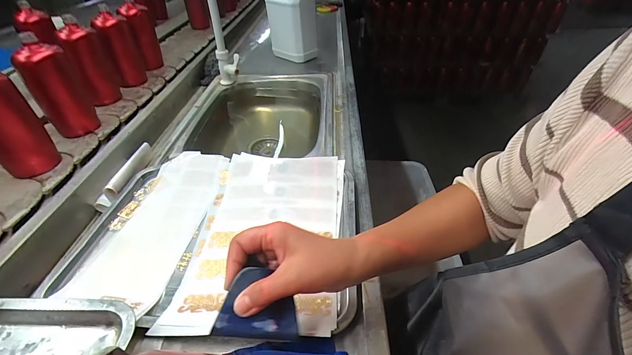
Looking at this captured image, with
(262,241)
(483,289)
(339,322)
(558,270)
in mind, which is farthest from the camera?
(339,322)

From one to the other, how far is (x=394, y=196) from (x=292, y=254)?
3.295 ft

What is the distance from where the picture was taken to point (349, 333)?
32.4 cm

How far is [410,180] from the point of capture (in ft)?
4.012

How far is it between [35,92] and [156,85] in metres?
0.285

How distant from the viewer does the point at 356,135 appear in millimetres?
626

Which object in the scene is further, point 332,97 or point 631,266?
point 332,97

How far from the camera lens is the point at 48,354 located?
0.281 metres

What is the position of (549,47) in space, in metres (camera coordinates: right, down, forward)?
(1.592, -0.890, 2.078)

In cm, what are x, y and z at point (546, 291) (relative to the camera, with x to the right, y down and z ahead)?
(13.9, 6.9, 18.3)

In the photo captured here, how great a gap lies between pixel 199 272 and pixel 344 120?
1.412 feet

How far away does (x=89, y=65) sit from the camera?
71.6 cm

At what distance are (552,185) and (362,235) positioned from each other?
0.163 m

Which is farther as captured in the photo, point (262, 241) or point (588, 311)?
point (262, 241)

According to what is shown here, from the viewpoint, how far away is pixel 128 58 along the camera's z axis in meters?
0.829

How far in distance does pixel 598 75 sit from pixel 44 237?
64.4 centimetres

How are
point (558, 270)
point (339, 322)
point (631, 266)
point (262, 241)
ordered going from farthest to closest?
point (339, 322), point (262, 241), point (558, 270), point (631, 266)

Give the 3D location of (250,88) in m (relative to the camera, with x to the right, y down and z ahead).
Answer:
(-0.201, -0.272, 0.933)

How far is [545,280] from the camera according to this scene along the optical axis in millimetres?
185

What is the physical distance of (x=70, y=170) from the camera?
0.541 m

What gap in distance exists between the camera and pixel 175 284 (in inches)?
15.09

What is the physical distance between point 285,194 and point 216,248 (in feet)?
0.441

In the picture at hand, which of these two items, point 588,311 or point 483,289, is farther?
point 483,289
